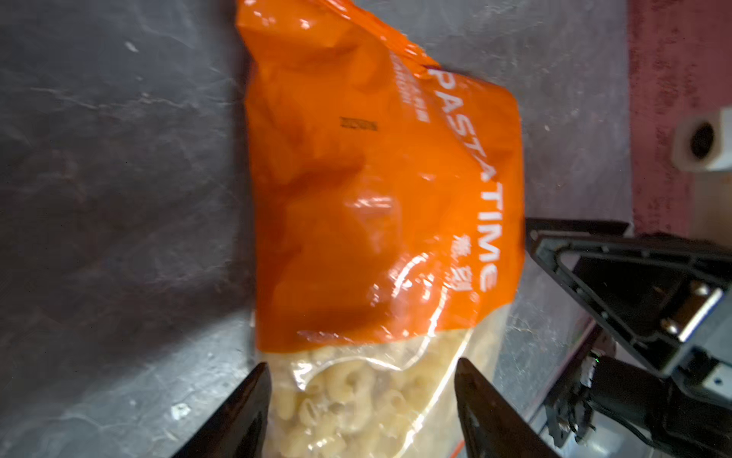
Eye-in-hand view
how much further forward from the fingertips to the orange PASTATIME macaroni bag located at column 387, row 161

4.8 centimetres

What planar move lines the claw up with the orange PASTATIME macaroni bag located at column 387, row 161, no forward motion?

1.2 centimetres right, 6.2 centimetres up

